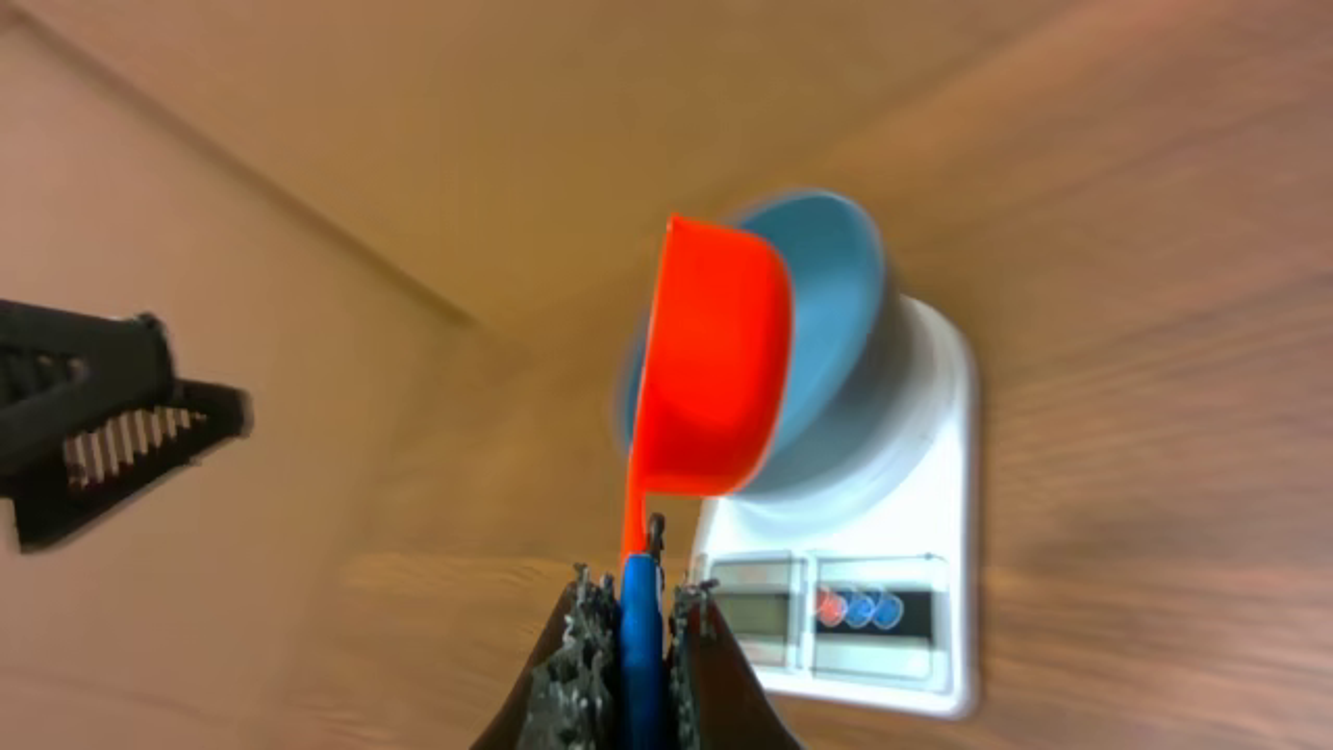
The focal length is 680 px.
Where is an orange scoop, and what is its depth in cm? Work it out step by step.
Position in the image: (719, 326)
Edge pixels: (642, 386), (778, 406)
Size in the image = √((778 − 642)² + (406 − 386)²) = 137 px
True size ≈ 2.6 cm
Depth = focal length × true size ÷ size in the image = 680 × 2.6 ÷ 137 = 12.9 cm
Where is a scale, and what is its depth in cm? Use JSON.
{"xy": [836, 551], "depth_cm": 32.4}
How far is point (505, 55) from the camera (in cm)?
59.5
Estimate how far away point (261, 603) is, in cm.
86.3
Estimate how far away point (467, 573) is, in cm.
63.7
